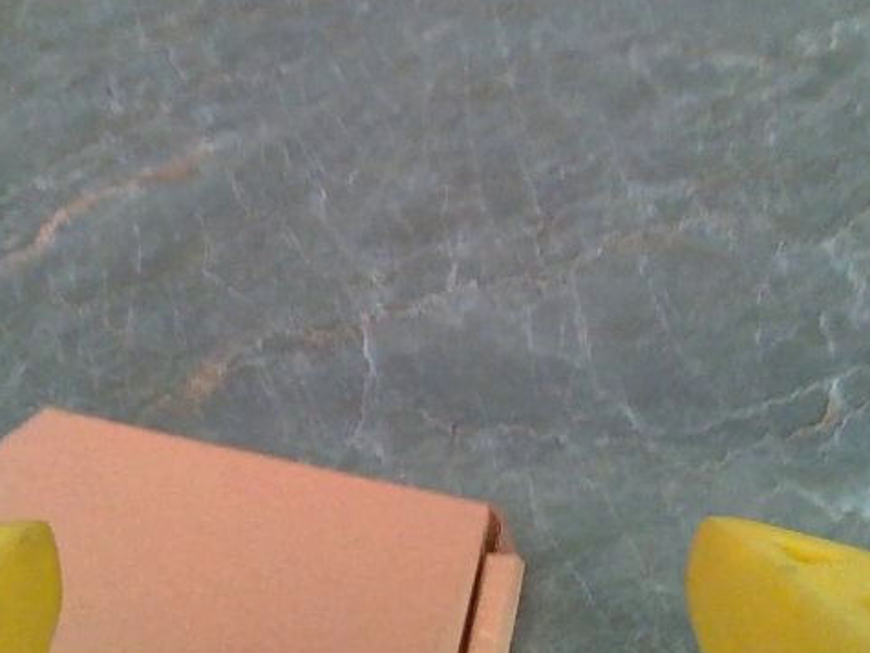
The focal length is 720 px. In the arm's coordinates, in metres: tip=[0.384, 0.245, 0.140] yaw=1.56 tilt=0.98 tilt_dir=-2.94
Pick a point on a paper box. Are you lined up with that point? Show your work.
Paper box: at (249, 591)
Going straight down, the gripper lands at: (487, 602)
Gap right in the picture ≈ -0.051 m
Gap up in the picture ≈ 0.002 m
Picture right, in the arm's axes = (cos(yaw), sin(yaw)) = (cos(1.56), sin(1.56)) = (0.011, 1.000)
Picture up, in the arm's axes = (-sin(yaw), cos(yaw)) = (-1.000, 0.011)
Move = gap right × picture right + gap up × picture up = -0.051 × (0.011, 1.000) + 0.002 × (-1.000, 0.011) = (-0.003, -0.051) m
New position = tip + move = (0.384, 0.245) + (-0.003, -0.051) = (0.381, 0.194) m
Length of the move = √((-0.003)² + (-0.051)²) = 0.051 m
Lined up (within 0.02 m)? 0.051 ≥ 0.02, so no
